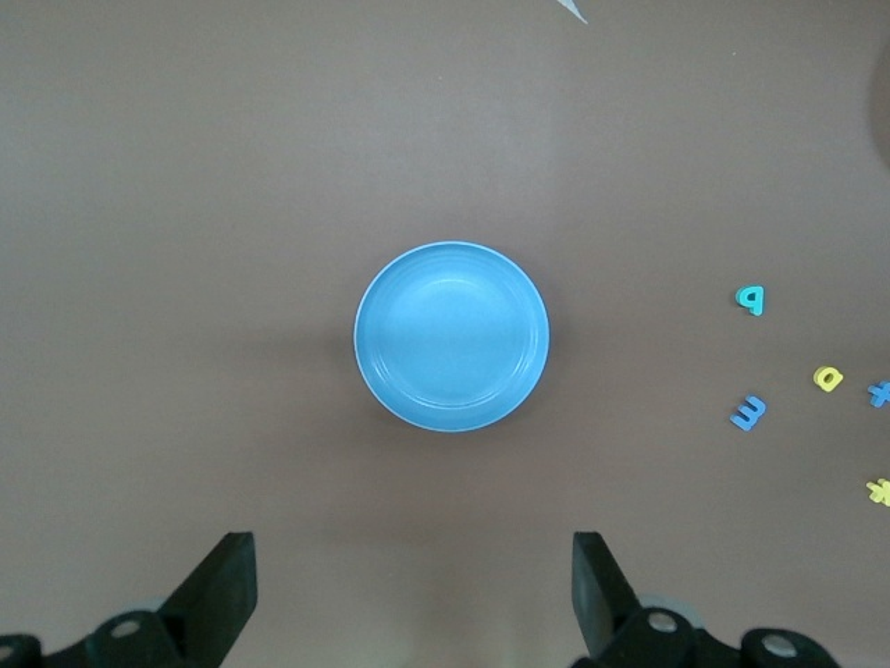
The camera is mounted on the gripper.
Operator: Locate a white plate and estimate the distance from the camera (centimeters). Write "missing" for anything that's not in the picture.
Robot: missing
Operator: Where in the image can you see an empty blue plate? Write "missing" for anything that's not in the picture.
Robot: column 452, row 338
